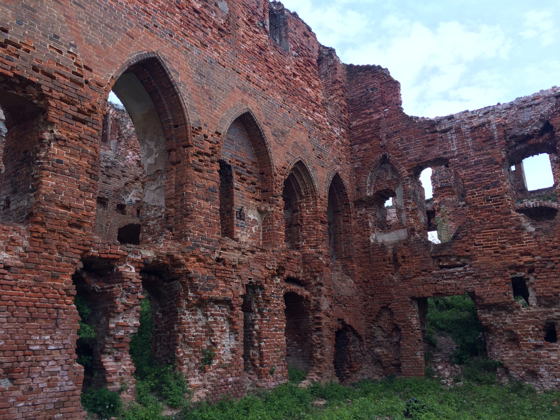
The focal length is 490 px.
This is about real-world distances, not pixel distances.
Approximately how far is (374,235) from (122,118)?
8638 millimetres

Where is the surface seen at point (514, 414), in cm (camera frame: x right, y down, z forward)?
(432, 377, 910)

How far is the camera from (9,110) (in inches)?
270

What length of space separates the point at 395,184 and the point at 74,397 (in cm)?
1042

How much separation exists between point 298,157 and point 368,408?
595 cm

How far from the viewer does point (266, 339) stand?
32.4ft

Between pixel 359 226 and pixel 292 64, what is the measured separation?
16.0ft

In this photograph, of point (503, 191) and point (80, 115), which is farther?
point (503, 191)

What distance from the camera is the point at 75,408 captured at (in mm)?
6113

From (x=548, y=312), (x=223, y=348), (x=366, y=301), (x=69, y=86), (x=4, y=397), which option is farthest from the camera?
(x=366, y=301)

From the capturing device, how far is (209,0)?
10266 millimetres

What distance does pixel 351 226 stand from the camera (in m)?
14.0

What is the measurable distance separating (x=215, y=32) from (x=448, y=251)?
25.5 feet

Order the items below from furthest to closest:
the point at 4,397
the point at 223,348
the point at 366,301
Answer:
the point at 366,301 → the point at 223,348 → the point at 4,397

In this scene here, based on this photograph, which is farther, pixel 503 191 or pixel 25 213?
pixel 503 191

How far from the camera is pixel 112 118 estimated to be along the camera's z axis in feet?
52.0

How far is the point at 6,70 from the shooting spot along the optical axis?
6.20 m

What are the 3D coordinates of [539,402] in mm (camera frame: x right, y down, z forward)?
(5251, 3893, 9984)

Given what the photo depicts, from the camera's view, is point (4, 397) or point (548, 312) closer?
point (4, 397)

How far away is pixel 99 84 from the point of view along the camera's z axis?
7.43m

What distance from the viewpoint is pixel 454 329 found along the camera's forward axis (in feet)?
46.6

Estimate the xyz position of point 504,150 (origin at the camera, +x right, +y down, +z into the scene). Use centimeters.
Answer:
(573, -151, 1260)

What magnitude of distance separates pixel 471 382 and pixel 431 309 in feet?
16.5
